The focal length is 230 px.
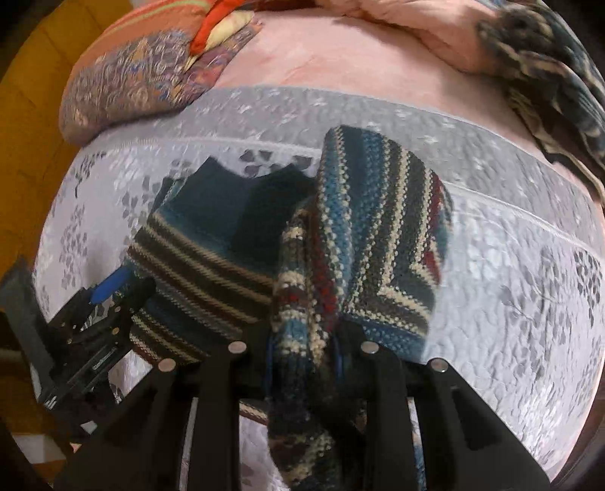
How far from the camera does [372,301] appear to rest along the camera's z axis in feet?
0.35

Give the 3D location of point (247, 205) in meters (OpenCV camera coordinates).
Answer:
(-0.061, -0.047, 0.248)

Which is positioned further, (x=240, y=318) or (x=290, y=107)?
(x=290, y=107)

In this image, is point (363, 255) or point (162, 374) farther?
point (363, 255)

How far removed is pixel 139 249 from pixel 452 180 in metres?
0.41

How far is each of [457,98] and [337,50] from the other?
0.28 m

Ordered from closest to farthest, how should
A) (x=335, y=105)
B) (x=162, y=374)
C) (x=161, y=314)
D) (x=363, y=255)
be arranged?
(x=162, y=374) → (x=363, y=255) → (x=161, y=314) → (x=335, y=105)

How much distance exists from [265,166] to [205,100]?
24.6 centimetres

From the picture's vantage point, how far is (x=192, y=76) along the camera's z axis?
334mm

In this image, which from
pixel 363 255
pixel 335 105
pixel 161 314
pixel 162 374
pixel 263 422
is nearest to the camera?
pixel 162 374

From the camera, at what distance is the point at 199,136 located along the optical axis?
0.33 metres

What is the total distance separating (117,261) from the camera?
0.29 metres

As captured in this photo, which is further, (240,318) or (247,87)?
(247,87)

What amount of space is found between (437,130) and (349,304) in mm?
329

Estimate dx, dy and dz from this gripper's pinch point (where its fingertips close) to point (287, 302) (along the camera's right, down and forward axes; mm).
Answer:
(-8, -12, -28)

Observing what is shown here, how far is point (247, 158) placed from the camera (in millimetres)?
300

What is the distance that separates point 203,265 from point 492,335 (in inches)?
13.62

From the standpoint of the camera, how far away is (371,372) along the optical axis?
66 millimetres

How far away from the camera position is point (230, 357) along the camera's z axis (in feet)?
0.23

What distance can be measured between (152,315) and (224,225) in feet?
0.46

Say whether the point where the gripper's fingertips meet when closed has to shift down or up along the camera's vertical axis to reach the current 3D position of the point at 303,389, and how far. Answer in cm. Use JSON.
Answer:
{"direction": "down", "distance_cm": 1.8}

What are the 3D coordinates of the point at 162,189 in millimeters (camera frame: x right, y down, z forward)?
(-194, -82, 272)

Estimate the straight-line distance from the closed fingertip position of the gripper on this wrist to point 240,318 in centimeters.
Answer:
10.9

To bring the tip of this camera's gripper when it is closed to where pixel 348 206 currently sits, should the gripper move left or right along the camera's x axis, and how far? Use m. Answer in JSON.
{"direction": "right", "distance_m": 0.023}

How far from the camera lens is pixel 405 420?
0.04 metres

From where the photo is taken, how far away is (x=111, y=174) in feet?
1.15

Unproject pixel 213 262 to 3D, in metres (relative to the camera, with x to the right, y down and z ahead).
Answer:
(-0.095, 0.015, 0.233)
